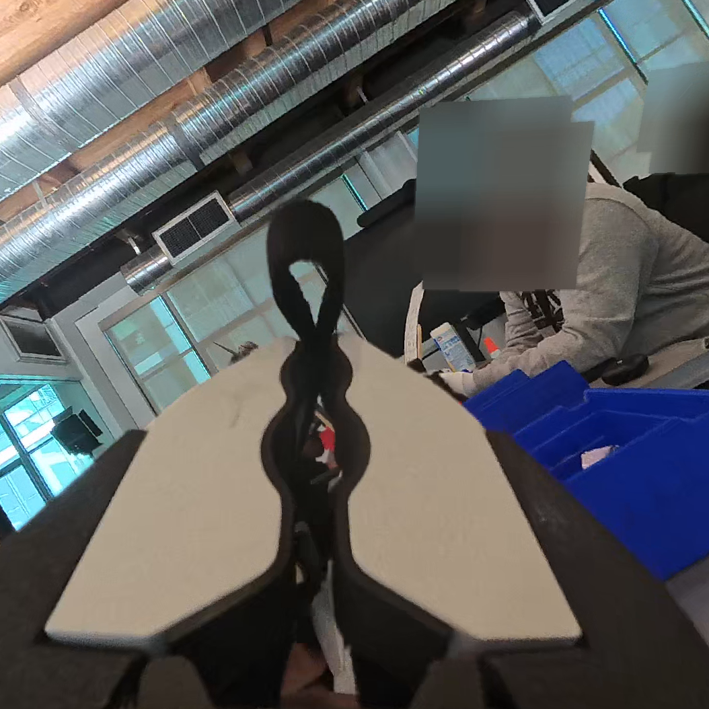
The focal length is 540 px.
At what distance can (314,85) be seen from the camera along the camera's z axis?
11.925ft

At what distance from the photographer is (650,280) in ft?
3.986

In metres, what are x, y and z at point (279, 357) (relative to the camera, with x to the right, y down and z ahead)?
(-0.016, 0.001, 0.113)

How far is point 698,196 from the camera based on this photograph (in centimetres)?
132.8

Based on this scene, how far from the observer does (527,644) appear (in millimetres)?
63

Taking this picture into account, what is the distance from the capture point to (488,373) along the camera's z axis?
4.089ft

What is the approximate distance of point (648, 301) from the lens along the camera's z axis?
48.59 inches

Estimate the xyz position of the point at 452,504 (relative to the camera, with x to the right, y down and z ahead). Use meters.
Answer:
(0.014, 0.023, 0.081)

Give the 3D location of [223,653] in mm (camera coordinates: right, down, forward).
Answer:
(-17, 38, 66)

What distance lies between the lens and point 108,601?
63mm

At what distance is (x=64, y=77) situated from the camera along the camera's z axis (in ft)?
8.565

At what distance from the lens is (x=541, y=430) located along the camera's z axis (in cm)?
60.4

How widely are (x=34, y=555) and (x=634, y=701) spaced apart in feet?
0.241
